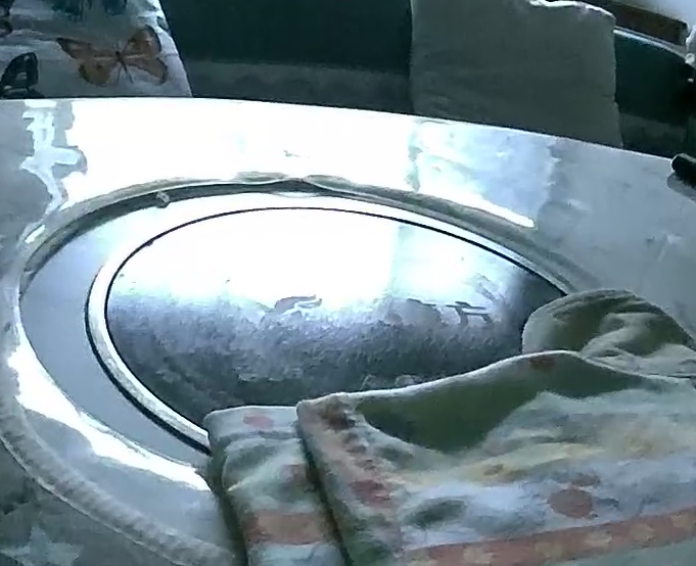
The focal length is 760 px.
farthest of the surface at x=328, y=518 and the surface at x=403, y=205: the surface at x=403, y=205
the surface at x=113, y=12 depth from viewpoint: 1.583 meters
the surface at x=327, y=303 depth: 0.336 meters
